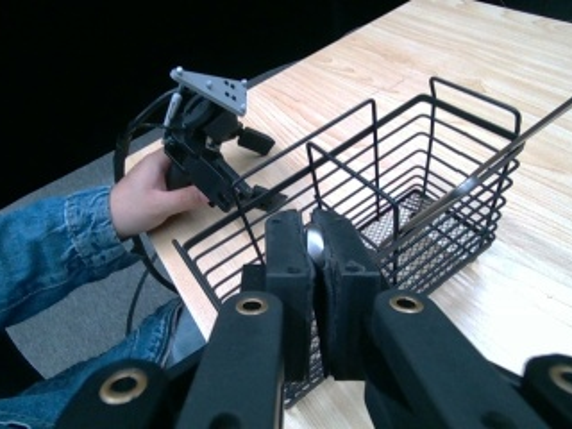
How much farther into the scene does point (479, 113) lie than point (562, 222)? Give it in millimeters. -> 108 mm
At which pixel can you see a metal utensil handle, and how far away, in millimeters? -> (467, 186), 216 mm
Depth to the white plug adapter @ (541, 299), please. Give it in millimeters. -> I can't find the white plug adapter in this picture.
